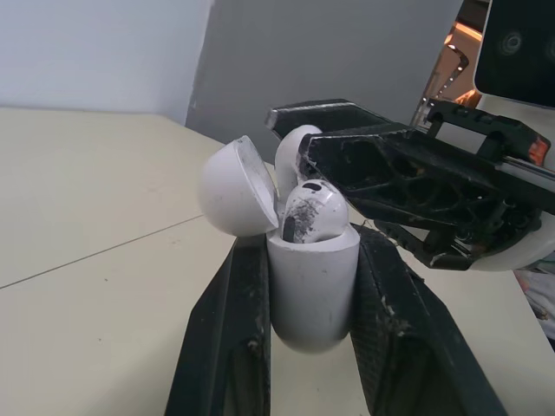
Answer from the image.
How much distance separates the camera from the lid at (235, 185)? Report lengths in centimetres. 7 centimetres
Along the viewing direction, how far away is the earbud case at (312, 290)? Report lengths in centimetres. 7 centimetres
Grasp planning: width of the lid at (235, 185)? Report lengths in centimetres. 2 centimetres
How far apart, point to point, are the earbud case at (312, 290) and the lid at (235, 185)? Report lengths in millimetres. 27 millimetres
